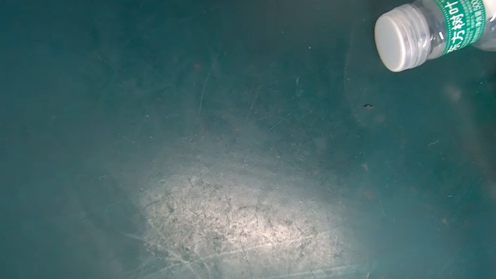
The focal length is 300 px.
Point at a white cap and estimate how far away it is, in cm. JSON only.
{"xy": [402, 36], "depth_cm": 19.6}
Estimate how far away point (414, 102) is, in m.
0.247
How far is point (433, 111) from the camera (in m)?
0.252
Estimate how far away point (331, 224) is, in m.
0.251
